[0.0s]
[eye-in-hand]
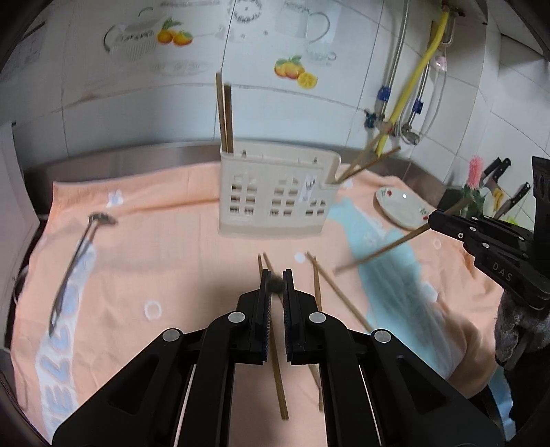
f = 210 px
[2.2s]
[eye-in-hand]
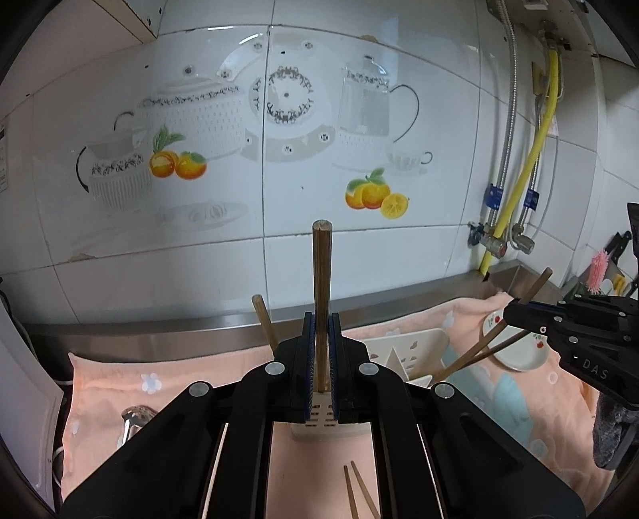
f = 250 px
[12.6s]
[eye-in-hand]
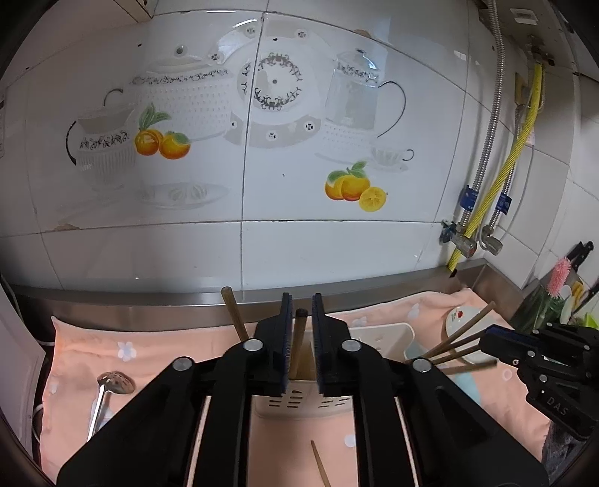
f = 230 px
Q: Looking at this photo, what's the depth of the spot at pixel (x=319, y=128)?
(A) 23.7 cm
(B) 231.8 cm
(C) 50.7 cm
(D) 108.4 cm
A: A
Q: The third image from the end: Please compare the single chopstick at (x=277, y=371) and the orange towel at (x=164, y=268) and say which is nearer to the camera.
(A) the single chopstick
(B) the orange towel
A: A
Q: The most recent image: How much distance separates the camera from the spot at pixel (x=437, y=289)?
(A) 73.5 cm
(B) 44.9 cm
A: B
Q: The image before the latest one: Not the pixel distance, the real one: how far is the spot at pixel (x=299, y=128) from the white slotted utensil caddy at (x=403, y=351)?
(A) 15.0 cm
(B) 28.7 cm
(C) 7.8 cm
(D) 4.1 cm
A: B
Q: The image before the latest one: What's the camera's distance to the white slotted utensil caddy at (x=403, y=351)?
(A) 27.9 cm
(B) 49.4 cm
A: A
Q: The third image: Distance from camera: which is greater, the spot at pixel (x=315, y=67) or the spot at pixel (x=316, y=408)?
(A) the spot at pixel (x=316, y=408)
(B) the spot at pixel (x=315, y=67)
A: A
